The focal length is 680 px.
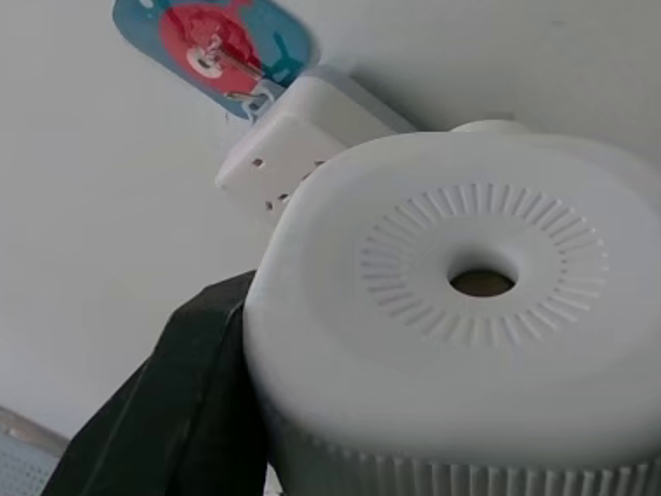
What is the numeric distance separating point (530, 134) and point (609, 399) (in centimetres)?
4.4

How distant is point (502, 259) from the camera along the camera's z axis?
8.3cm

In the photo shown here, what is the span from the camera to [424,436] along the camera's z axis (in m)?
0.065

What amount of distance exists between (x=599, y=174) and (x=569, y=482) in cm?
4.1

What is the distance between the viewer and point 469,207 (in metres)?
0.086

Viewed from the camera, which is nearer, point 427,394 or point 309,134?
point 427,394

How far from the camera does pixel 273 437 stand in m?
0.077

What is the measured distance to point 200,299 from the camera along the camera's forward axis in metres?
0.086

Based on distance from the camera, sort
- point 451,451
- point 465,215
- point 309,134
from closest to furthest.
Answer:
point 451,451 < point 465,215 < point 309,134

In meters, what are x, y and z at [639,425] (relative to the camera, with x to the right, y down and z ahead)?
(0.029, 0.017, 0.062)

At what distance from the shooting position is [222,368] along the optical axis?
72mm

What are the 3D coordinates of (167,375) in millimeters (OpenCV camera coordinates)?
(-16, 13, 71)

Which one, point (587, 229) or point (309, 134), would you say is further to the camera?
point (309, 134)

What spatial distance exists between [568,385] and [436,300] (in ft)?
0.059

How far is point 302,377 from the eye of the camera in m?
0.071

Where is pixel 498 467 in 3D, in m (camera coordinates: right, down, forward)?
(0.016, 0.021, 0.064)

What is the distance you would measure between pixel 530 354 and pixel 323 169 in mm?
40

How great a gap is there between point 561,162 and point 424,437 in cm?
4.3

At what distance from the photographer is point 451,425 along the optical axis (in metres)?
0.065

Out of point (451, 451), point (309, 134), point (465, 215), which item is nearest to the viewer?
point (451, 451)

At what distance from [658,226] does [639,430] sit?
0.088 feet

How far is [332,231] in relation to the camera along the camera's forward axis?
0.084 meters
